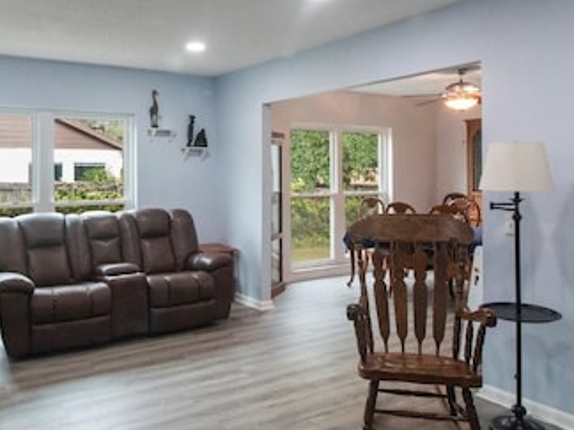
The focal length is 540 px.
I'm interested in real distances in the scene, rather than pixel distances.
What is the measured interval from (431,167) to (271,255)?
3.64 metres

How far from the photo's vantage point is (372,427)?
120 inches

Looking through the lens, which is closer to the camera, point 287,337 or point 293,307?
point 287,337

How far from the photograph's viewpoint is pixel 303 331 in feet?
16.0

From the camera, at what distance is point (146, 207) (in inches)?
218

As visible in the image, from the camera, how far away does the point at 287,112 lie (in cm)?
672

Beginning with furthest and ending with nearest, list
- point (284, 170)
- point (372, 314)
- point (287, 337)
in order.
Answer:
point (284, 170) → point (372, 314) → point (287, 337)

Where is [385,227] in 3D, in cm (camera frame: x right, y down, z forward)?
(52, 6, 305)

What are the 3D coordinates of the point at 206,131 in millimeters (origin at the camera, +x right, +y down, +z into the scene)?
(-942, -961, 6033)

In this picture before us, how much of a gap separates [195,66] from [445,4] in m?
2.72

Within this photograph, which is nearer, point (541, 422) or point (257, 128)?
point (541, 422)

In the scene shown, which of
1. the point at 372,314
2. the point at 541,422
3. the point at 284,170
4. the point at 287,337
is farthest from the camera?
the point at 284,170

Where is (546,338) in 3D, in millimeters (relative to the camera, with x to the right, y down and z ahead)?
(1440, 688, 3295)

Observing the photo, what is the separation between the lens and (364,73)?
4246 millimetres

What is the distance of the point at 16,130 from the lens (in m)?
4.91

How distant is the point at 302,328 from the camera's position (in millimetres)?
4989

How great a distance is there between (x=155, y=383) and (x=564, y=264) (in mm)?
2581

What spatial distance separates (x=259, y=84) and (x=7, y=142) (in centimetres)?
255

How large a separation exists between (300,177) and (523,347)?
425 centimetres

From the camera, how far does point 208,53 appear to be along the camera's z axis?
4.86 metres

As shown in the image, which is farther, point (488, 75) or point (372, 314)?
point (372, 314)

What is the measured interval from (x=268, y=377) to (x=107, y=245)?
2022 mm

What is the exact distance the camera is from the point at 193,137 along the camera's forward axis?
590 centimetres
